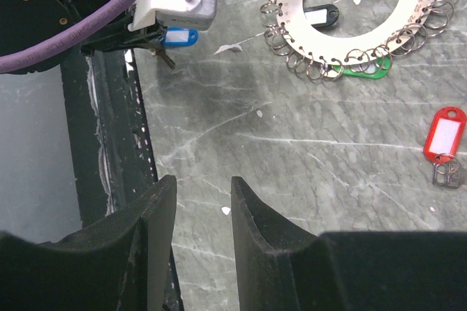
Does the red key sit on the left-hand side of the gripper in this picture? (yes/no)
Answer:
no
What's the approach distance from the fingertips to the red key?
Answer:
Something like 9 cm.
